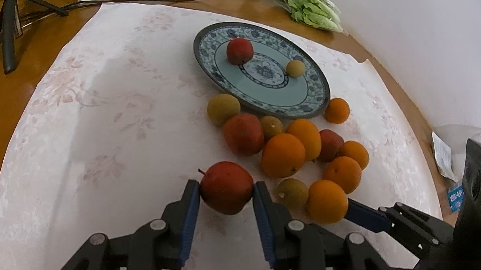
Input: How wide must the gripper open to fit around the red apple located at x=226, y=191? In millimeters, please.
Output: 30
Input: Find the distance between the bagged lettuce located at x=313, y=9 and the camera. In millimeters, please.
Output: 411
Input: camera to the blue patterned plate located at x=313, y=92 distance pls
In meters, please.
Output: 0.237
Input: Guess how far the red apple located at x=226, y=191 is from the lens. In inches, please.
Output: 4.3
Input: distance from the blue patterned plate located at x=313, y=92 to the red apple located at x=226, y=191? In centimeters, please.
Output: 18.7
